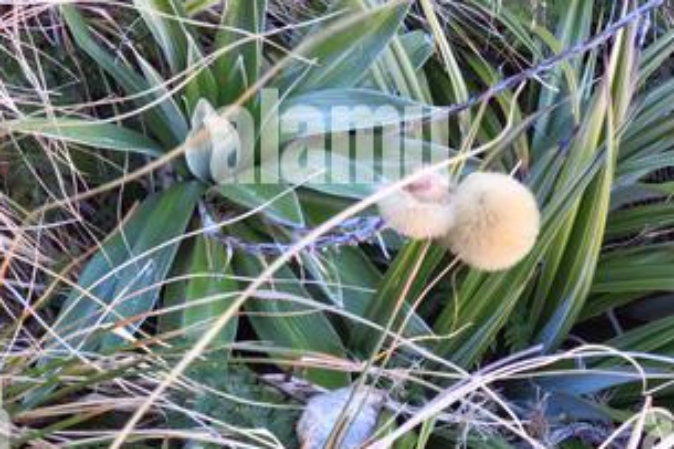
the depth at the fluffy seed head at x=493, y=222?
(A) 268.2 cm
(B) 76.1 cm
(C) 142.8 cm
(B) 76.1 cm
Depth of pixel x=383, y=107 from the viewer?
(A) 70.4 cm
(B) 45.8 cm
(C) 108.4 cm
(C) 108.4 cm
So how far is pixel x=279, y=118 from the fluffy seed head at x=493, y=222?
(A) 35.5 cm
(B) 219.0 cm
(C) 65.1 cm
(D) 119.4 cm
(A) 35.5 cm
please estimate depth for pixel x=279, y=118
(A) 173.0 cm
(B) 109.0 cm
(B) 109.0 cm
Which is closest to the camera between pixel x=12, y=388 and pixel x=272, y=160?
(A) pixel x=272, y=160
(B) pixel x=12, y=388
(B) pixel x=12, y=388
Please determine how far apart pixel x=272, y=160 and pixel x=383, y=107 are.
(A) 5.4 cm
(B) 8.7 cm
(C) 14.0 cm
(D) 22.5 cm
(B) 8.7 cm
